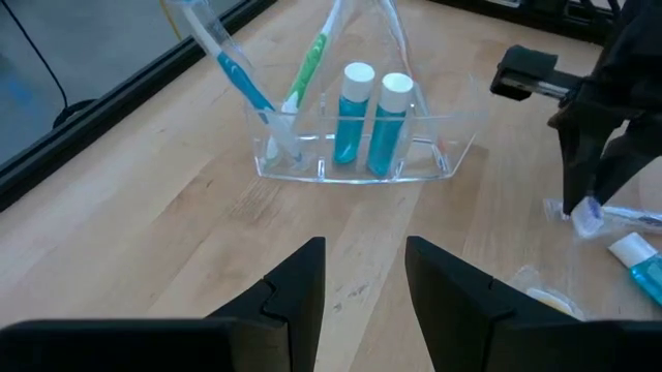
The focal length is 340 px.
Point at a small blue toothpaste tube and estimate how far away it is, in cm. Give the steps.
Pixel: (359, 72)
Edges: (339, 110), (364, 116)
Size in the image = √((364 - 339)² + (116 - 110)²) = 26 px
Real size ≈ 2.1 cm
Depth = focal length × real size / size in the image = 340 × 2.1 / 26 = 27.5 cm
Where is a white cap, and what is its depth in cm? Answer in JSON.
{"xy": [633, 249], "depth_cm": 25.8}
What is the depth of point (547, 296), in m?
0.24
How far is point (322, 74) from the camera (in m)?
0.40
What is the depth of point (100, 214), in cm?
27.4
